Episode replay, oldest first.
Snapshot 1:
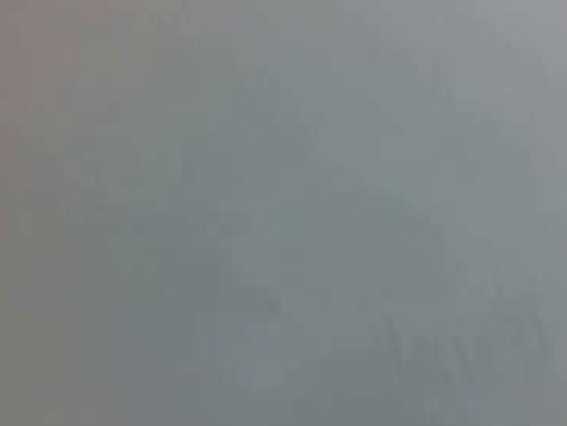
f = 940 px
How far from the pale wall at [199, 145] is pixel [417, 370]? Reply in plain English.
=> The distance of pixel [417, 370] from the pale wall at [199, 145] is about 0.257 meters.
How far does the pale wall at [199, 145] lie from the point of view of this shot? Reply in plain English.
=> From the viewpoint of this photo, the pale wall at [199, 145] is 0.709 meters away.
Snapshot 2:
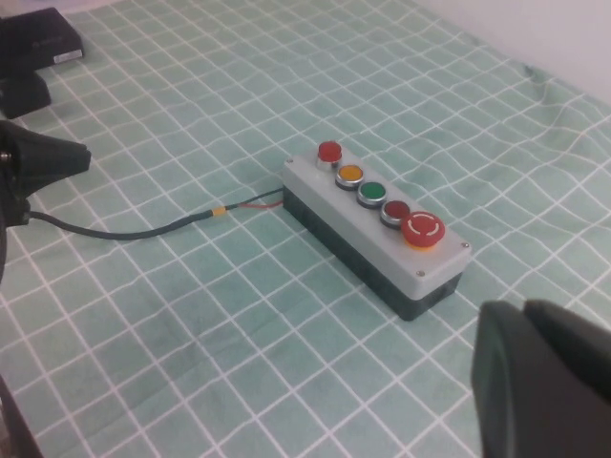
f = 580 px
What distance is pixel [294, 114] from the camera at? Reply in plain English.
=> The camera is separated from pixel [294, 114] by 0.771 meters.
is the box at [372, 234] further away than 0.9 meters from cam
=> No
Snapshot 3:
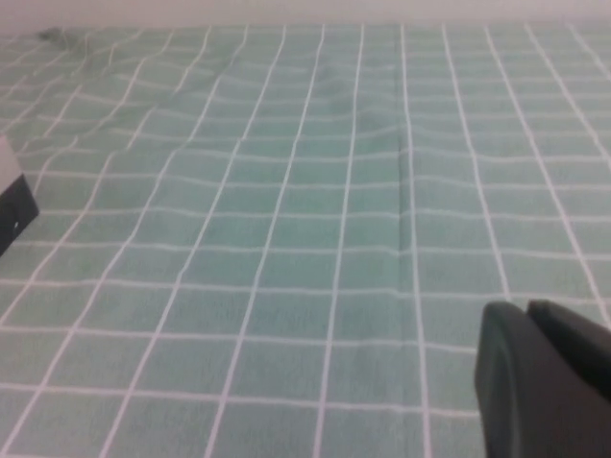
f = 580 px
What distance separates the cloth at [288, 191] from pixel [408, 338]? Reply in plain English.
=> Taking depth into account, the cloth at [288, 191] and pixel [408, 338] are 0.162 meters apart.
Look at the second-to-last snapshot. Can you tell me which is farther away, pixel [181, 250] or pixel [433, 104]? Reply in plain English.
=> Comparing pixel [433, 104] and pixel [181, 250], the more distant object is pixel [433, 104].
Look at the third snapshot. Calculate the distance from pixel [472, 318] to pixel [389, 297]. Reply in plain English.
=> Straight-line distance, pixel [472, 318] to pixel [389, 297]: 0.046 meters.
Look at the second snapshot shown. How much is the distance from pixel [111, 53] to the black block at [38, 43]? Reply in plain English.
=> Taking depth into account, pixel [111, 53] and the black block at [38, 43] are 0.101 meters apart.
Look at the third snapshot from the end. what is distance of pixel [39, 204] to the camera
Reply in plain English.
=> The photo places pixel [39, 204] at a depth of 0.754 meters.
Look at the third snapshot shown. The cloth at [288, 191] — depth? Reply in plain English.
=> Seen from the camera, the cloth at [288, 191] lies at a depth of 0.421 meters.
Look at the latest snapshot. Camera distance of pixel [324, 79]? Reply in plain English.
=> From where the picture was taken, pixel [324, 79] is about 0.582 meters away.
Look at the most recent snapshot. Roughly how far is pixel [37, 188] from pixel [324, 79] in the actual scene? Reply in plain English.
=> A straight line from pixel [37, 188] to pixel [324, 79] would be 0.288 meters long.
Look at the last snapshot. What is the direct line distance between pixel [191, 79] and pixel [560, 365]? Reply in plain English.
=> The vector from pixel [191, 79] to pixel [560, 365] has a length of 0.570 meters.
